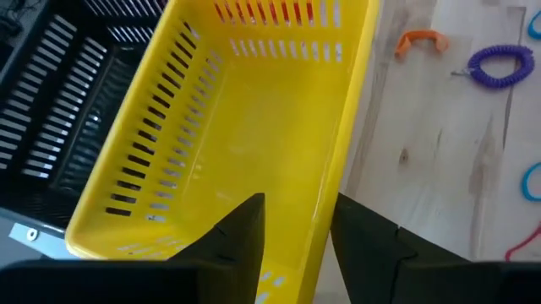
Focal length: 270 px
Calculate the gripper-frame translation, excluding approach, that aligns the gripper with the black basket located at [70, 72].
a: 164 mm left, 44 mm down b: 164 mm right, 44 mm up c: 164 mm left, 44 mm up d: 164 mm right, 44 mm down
c: 164 mm left, 44 mm up
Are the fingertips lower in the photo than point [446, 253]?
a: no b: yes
a: no
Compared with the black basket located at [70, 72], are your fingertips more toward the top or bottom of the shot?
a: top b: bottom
b: bottom
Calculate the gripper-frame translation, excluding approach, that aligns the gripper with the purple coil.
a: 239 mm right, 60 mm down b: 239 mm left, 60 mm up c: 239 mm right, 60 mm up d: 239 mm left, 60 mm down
c: 239 mm right, 60 mm up
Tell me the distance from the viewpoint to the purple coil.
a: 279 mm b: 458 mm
a: 279 mm
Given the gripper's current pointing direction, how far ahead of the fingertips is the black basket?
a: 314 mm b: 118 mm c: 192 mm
b: 118 mm
